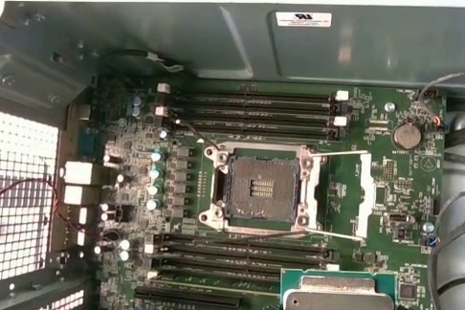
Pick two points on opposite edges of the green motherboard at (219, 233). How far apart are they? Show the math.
Actual size ≈ 27.0 cm
Edge pixels: (102, 228), (431, 244)
Apparent size = sqrt((431 - 102)^2 + (244 - 228)^2) = 329 px
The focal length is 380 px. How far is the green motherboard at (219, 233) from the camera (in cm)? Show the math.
Distance from the camera = focal length * actual size / apparent size = 380 * 27.0 / 329 = 31.2 cm
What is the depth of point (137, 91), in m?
0.332
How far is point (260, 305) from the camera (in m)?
0.311
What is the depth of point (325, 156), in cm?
30.9
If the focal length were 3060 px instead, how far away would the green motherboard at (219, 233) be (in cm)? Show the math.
Distance from the camera = focal length * actual size / apparent size = 3060 * 27.0 / 329 = 251.1 cm
